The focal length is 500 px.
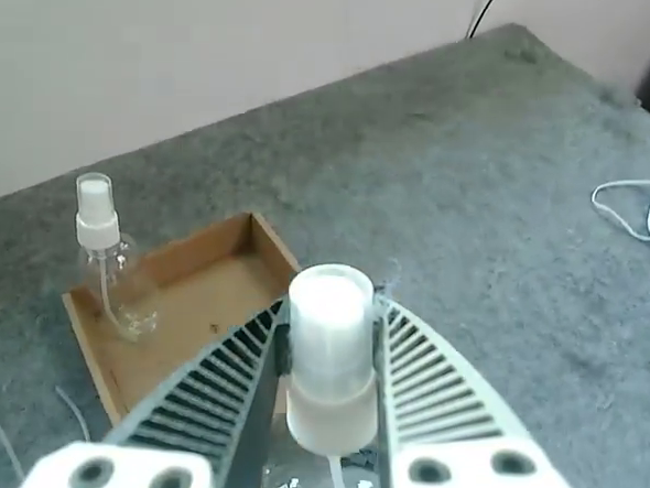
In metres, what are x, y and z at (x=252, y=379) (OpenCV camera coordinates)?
(-0.015, 0.027, 0.101)

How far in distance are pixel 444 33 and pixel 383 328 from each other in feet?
1.976

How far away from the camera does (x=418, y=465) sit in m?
0.077

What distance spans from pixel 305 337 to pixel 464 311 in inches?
12.58

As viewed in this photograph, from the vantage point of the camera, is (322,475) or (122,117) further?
(122,117)

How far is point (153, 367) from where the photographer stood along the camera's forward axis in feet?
1.191

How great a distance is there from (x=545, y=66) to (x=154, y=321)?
1.902 feet

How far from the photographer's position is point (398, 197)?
491 mm

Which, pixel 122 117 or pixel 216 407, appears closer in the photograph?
pixel 216 407

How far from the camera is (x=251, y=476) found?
0.317 feet

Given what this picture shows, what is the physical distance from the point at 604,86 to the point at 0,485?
2.412 ft

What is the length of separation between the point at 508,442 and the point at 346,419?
5.8cm

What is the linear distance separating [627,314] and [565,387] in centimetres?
9.8

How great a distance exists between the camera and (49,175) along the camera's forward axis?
0.446 m

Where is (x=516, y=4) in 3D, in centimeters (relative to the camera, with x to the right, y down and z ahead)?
(24.7, -31.0, 64.7)

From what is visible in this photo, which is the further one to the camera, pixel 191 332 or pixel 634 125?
pixel 634 125

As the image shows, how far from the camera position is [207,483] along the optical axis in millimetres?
74

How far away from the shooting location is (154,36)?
41.9 centimetres

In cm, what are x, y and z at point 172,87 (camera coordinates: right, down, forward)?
(-14.2, -14.6, 45.9)

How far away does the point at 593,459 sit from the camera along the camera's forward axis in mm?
348

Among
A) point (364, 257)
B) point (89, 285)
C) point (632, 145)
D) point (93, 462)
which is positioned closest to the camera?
point (93, 462)

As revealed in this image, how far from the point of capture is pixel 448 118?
1.888 feet

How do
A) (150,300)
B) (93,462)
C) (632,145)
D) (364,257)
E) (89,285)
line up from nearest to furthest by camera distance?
(93,462) < (89,285) < (150,300) < (364,257) < (632,145)
